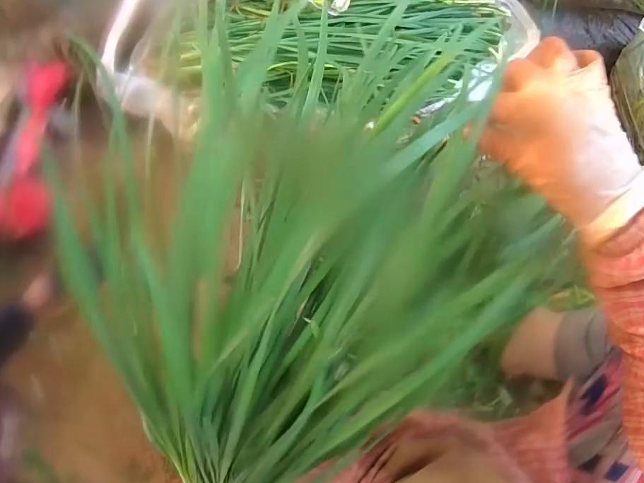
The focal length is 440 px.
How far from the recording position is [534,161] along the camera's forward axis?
0.217m

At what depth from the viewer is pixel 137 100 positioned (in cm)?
54.6

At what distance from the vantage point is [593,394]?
0.418 m

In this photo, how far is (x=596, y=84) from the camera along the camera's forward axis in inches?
8.10

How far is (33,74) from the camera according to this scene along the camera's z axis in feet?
2.594

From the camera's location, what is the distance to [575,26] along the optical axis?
0.779m

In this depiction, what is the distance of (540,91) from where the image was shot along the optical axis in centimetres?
20.4
